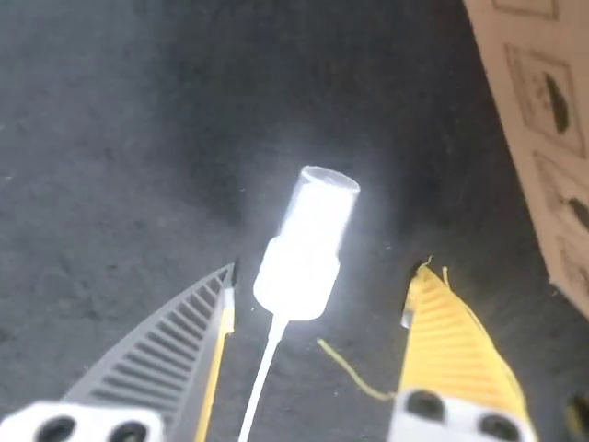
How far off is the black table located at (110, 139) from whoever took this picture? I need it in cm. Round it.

11 cm.

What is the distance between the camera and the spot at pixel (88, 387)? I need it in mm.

80 mm.

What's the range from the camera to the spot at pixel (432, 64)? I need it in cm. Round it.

11 cm.

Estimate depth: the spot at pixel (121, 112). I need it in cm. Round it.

11 cm.

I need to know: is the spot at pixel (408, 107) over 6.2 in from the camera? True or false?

False.

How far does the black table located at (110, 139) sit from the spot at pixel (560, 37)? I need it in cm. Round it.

10 cm.

